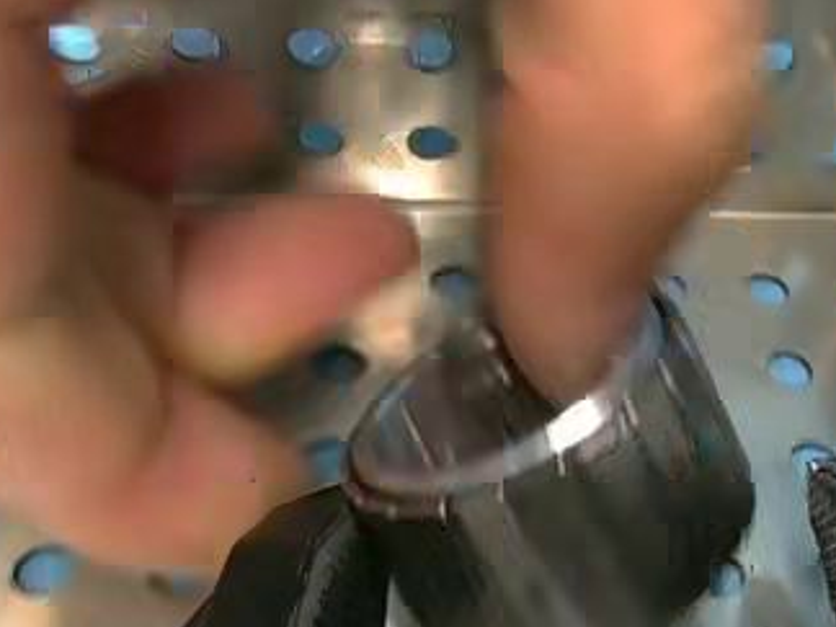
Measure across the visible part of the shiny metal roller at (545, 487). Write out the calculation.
Real span: about 3.6 cm
Edge pixels: (389, 561), (723, 405)
Span in pixels = sqrt((723 - 389)^2 + (561 - 405)^2) = 369 px
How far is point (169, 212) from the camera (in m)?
0.113
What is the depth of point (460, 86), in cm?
15.0
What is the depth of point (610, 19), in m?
0.072
